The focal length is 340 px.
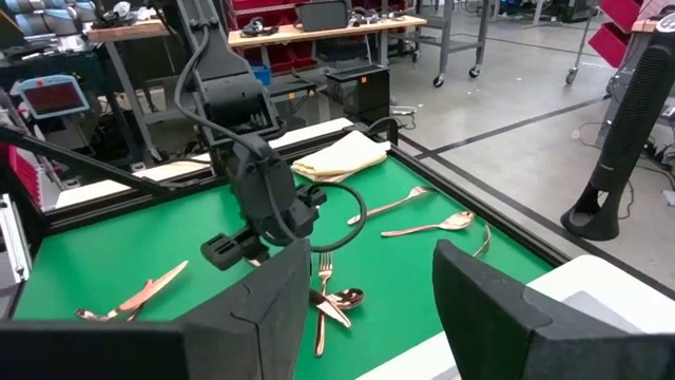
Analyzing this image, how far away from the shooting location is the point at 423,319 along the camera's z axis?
1.460 feet

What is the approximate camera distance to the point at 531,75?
3895 mm

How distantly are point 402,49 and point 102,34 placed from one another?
383.9 cm

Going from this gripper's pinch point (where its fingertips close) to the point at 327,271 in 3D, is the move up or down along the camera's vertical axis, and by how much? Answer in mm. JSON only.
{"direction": "down", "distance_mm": 105}

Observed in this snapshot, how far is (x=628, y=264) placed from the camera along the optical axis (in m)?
1.581

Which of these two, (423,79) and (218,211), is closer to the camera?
(218,211)

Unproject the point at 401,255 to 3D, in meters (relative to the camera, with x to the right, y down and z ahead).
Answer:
(0.098, 0.103, 0.540)

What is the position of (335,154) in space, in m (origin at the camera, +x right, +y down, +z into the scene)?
(-0.007, -0.082, 0.770)

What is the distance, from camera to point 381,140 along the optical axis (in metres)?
0.862

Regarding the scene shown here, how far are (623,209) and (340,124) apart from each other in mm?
1881

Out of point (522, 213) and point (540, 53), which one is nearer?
point (522, 213)

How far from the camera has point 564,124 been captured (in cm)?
283.3

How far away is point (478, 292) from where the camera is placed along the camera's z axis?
0.075 metres

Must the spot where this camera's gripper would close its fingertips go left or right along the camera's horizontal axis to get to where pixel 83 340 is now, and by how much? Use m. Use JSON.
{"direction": "left", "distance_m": 0.037}

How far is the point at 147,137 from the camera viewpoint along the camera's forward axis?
260.5 cm

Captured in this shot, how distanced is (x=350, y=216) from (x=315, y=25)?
2.797 metres

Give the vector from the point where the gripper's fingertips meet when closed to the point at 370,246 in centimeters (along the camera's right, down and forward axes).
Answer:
(4.1, 7.3, 45.4)

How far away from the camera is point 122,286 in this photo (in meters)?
0.524

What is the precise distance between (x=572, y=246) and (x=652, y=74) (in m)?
0.820

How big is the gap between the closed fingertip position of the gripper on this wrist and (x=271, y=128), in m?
0.296

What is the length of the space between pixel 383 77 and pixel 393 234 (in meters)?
2.379

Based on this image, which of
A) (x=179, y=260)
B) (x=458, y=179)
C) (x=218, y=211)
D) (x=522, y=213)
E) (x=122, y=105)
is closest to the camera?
(x=179, y=260)

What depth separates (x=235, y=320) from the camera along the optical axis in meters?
0.058

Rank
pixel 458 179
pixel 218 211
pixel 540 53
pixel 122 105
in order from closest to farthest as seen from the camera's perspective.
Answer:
pixel 218 211, pixel 458 179, pixel 122 105, pixel 540 53

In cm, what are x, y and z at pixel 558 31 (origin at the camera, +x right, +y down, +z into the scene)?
(349.9, -255.1, 538.9)

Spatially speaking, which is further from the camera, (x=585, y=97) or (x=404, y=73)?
(x=404, y=73)

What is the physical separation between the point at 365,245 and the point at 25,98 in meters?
2.499
